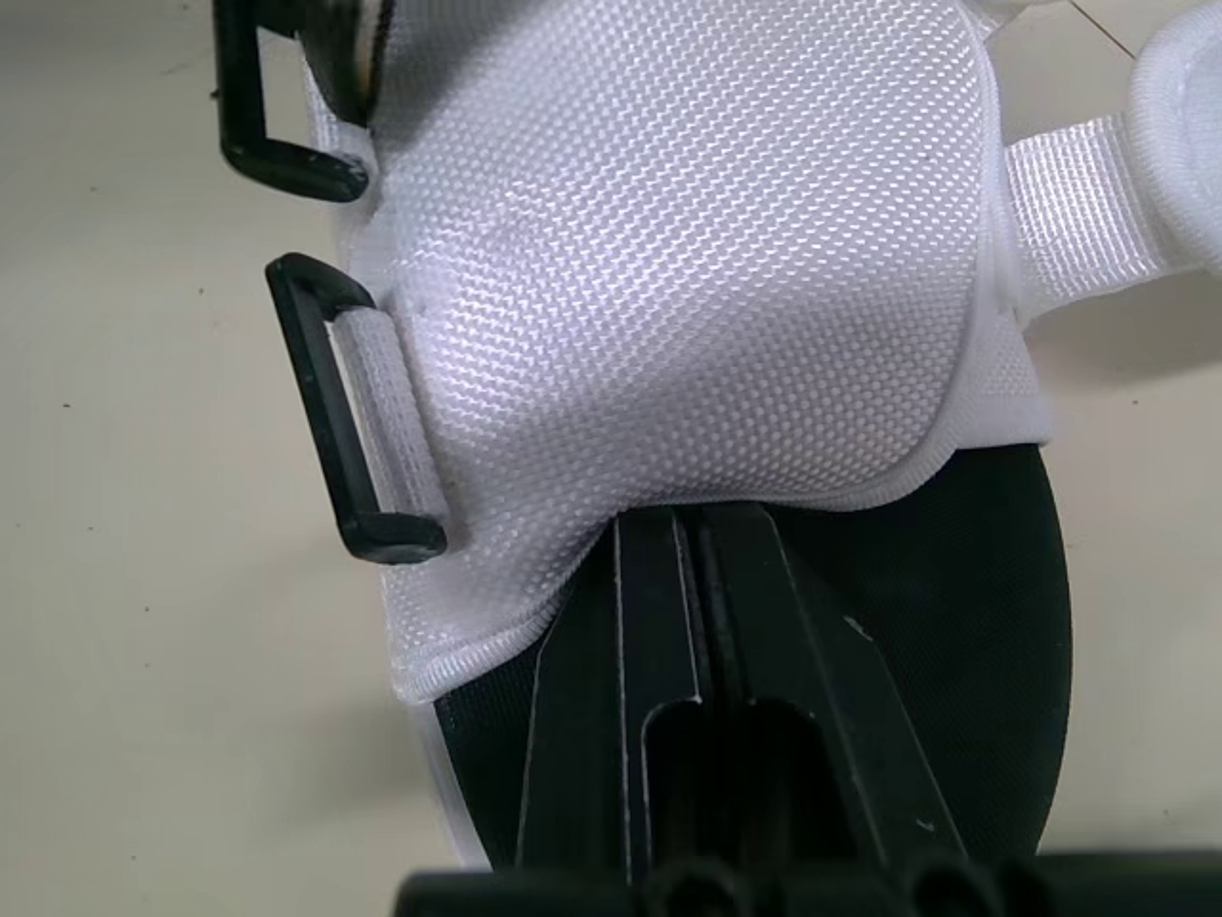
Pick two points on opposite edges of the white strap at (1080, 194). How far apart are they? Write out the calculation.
Actual size ≈ 2.2 cm
Endpoints: (1061, 130), (1111, 291)
Apparent size = √((1111 - 1061)² + (291 - 130)²) = 169 px
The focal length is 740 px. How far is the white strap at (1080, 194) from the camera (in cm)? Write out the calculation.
Depth = focal length × actual size / apparent size = 740 × 2.2 / 169 = 9.6 cm
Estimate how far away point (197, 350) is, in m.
0.124
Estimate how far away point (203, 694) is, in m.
0.100
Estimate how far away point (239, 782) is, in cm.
9.6
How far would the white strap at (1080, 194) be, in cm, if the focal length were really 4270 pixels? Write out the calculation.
Depth = focal length × actual size / apparent size = 4270 × 2.2 / 169 = 55.6 cm
